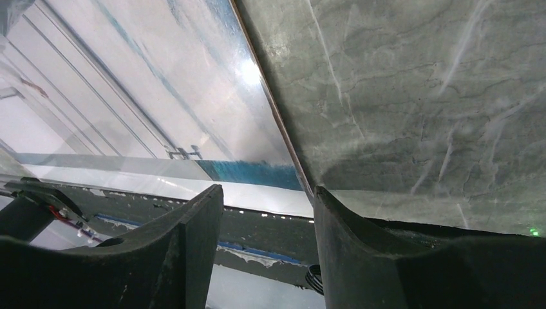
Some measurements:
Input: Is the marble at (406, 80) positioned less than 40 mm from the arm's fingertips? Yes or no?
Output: No.
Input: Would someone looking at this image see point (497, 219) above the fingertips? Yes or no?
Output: No.
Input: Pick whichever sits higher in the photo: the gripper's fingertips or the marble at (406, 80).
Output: The marble at (406, 80).
